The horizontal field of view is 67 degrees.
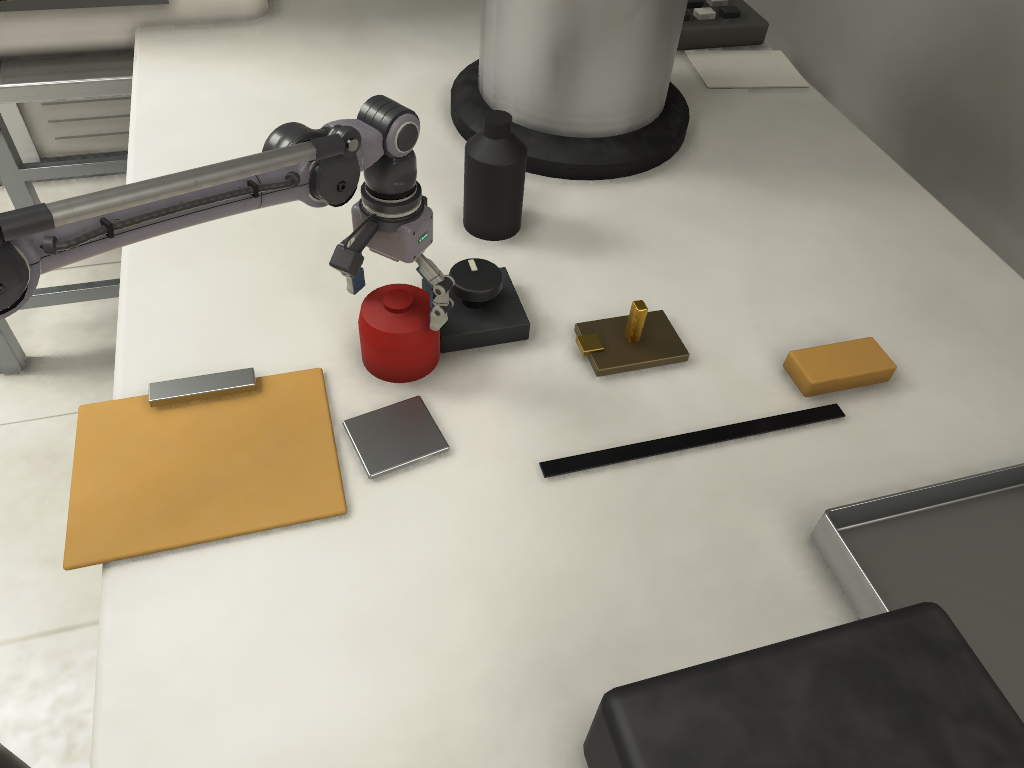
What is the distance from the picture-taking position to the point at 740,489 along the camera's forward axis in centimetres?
89.5

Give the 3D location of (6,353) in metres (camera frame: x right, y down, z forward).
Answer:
(-1.297, -0.078, 1.995)

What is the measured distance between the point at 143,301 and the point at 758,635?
0.863 meters

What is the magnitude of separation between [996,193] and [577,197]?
809 mm

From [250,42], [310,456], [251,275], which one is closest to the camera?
[310,456]

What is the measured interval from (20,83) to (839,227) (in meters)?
1.561

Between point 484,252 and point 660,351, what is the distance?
1.027 feet

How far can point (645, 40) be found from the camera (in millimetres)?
1204

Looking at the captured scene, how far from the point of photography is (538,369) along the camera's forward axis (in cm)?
100.2

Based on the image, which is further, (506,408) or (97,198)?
(506,408)

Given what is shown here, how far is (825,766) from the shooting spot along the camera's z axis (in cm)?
57.0

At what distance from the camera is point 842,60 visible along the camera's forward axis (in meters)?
1.766

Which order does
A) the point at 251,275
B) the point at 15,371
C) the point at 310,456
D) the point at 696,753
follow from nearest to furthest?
the point at 696,753 → the point at 310,456 → the point at 251,275 → the point at 15,371

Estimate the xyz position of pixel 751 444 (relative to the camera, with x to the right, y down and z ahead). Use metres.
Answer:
(0.290, 0.073, 0.941)

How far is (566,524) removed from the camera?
2.781ft

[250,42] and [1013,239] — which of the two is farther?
[250,42]

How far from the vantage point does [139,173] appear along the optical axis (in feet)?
4.051

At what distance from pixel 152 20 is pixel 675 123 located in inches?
42.27

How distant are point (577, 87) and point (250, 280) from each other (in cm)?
59.1

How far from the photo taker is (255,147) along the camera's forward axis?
1.306 metres

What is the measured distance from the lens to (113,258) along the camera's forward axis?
2.377 meters

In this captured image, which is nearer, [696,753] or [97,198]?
[97,198]

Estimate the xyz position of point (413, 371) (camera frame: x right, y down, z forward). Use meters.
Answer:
(-0.122, -0.015, 0.961)
